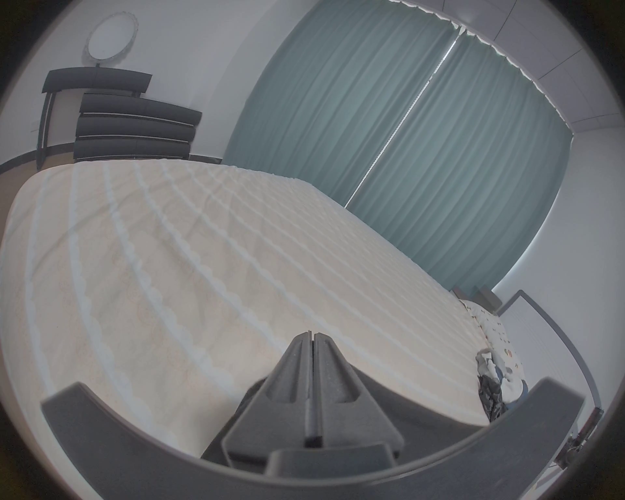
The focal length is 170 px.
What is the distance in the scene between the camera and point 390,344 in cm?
28.4

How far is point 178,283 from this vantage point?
0.171 metres

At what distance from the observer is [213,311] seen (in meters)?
0.173

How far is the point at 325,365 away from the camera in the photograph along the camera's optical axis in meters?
0.068

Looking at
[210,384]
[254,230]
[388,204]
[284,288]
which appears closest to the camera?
[210,384]

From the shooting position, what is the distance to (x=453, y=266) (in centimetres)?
130.3

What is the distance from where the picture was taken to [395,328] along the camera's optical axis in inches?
13.20

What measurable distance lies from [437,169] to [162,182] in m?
1.705

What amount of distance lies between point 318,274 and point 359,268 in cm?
18.1

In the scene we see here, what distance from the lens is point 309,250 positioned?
0.407 m

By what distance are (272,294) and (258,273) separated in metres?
0.042

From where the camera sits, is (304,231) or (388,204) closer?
(304,231)

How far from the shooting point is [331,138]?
138.9cm

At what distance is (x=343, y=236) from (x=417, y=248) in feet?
3.733

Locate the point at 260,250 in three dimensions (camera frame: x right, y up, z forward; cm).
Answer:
(-9.6, -0.1, 30.8)

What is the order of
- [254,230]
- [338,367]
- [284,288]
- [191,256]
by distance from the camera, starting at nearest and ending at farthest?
[338,367] → [191,256] → [284,288] → [254,230]

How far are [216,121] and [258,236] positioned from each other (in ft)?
6.471

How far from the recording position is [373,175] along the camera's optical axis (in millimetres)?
1361

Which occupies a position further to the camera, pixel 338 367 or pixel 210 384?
pixel 210 384

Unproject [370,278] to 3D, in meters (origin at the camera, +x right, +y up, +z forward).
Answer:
(0.169, -0.081, 0.472)

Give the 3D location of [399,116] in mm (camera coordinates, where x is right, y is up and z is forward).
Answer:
(742, 1136, 1101)

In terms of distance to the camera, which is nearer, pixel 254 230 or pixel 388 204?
pixel 254 230

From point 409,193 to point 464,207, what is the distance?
0.523m
